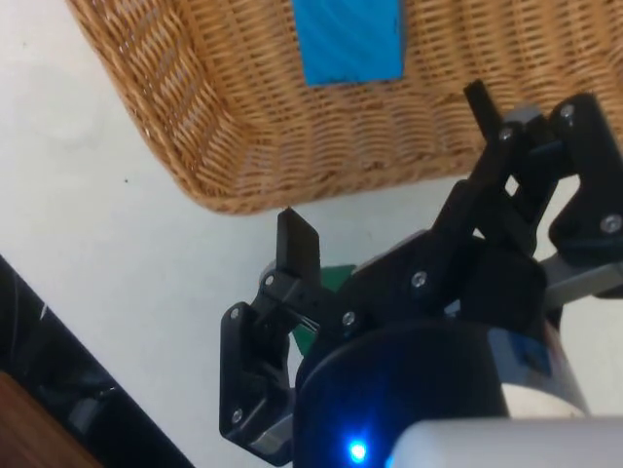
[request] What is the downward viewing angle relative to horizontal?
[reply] 51 deg.
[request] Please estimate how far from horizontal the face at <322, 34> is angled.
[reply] 2 deg.
